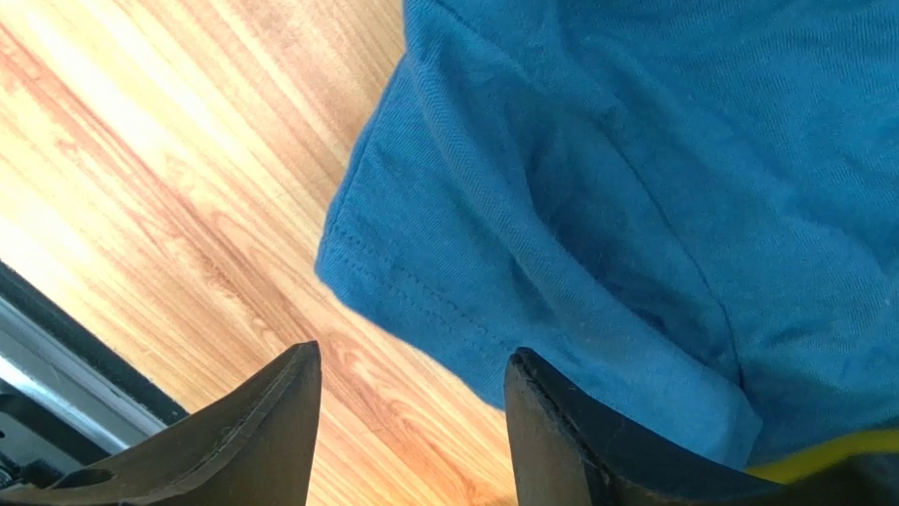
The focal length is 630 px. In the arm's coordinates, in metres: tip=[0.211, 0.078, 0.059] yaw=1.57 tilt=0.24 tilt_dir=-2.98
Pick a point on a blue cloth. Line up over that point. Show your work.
Blue cloth: at (696, 183)
Where the gripper would land: (415, 269)
Offset right in the image ~ 0.074 m
Offset up in the image ~ 0.024 m
Image right, in the arm's axes = (cos(yaw), sin(yaw)) = (cos(1.57), sin(1.57)) = (0.001, 1.000)
Image up, in the arm's axes = (-sin(yaw), cos(yaw)) = (-1.000, 0.001)
Move = offset right * image right + offset up * image up = 0.074 * (0.001, 1.000) + 0.024 * (-1.000, 0.001) = (-0.024, 0.074) m
Target = tip + move = (0.211, 0.078) + (-0.024, 0.074) = (0.187, 0.152) m
Length of the move = sqrt((-0.024)**2 + 0.074**2) = 0.078 m
Lined up to begin with (within 0.02 m)? 0.078 >= 0.02, so no
